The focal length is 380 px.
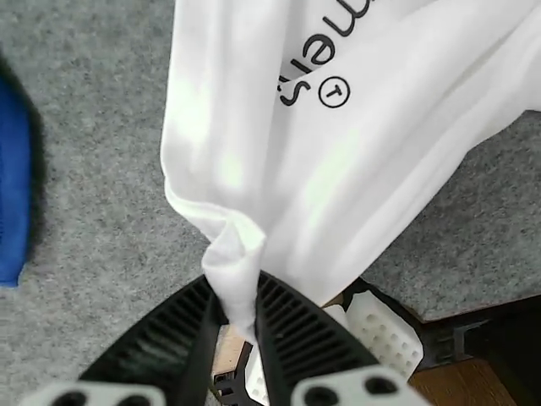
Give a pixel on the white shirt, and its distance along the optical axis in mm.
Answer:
(337,151), 154 mm

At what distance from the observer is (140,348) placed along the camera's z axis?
89 millimetres

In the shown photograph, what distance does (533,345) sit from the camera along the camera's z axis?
0.23 metres

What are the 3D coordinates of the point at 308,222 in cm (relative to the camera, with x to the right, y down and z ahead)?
(2.0, 0.9, 16.3)

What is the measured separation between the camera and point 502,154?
0.19 meters

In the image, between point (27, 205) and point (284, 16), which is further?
point (27, 205)

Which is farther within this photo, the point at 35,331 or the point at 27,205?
the point at 35,331

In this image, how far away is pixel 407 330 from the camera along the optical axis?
231mm

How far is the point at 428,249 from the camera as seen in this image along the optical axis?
21.9 centimetres

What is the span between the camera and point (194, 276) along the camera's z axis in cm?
21.5

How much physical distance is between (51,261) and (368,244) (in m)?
0.16

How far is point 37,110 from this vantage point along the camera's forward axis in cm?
16.6

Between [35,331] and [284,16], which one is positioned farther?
[35,331]

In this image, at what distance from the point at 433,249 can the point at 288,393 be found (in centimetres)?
16.8

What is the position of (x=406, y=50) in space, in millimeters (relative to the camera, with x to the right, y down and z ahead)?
(54, -56, 143)

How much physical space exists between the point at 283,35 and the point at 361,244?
92 millimetres

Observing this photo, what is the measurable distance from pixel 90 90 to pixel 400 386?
0.513 feet

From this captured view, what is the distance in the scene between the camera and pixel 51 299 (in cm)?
21.8
